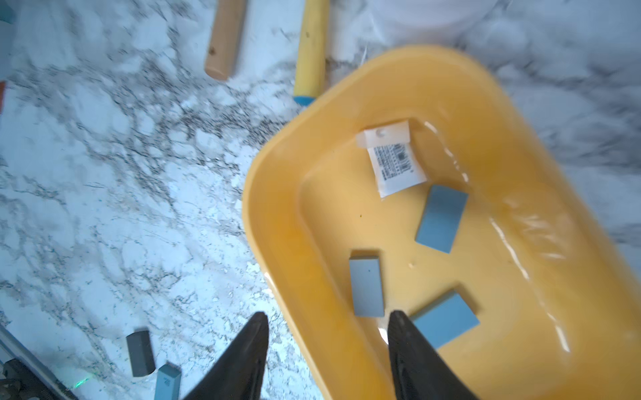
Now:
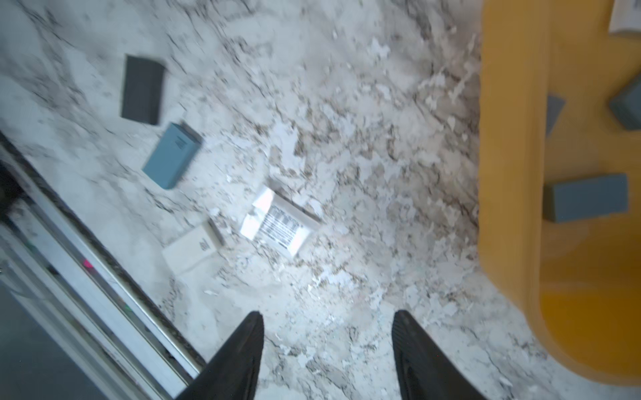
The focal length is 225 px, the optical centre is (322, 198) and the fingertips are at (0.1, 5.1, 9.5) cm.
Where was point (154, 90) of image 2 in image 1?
[145, 349]
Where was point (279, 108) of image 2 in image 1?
[214, 330]
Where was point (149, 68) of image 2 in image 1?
[139, 336]
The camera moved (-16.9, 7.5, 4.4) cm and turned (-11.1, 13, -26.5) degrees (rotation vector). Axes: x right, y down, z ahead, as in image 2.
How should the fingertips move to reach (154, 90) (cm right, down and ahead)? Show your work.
In image 1: (145, 349)
Lens distortion: small
With the camera's turn undone = (145, 349) rotated by (11.1, -13, 26.5) degrees = (10, 205)
Shift in x = 10 − 154 = -144 px
Pixels from centre = 10 − 322 = -312 px
Depth = (focal length × move right − pixels from centre × move ahead) / shift = (225 × (-16.9) − (-312) × 4.4) / (-144) = (-3802.5 − (-1372.8)) / (-144) = -2429.7 / (-144) = 16.9 cm
Right of the camera ≈ -12.7 cm
Down from the camera ≈ -7.6 cm
From the fingertips = (right, down, depth) − fingertips = (-12.7, -7.6, 16.9) − (0.1, 5.1, 9.5) = (-12.8, -12.7, 7.4) cm
Would closing now pinch that exact spot? no
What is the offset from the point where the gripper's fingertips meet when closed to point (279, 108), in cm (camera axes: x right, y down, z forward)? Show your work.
In image 1: (214, 330)
Lens distortion: small
With the camera's turn undone = (214, 330) rotated by (11.1, -13, 26.5) degrees = (109, 217)
Shift in x = 109 − 279 = -170 px
Pixels from centre = 109 − 322 = -213 px
Depth = (focal length × move right − pixels from centre × move ahead) / shift = (225 × (-16.9) − (-213) × 4.4) / (-170) = (-3802.5 − (-937.2)) / (-170) = -2865.3 / (-170) = 16.9 cm
Right of the camera ≈ -3.2 cm
Down from the camera ≈ -6.3 cm
From the fingertips = (right, down, depth) − fingertips = (-3.2, -6.3, 16.9) − (0.1, 5.1, 9.5) = (-3.3, -11.4, 7.4) cm
Would closing now pinch that exact spot? no
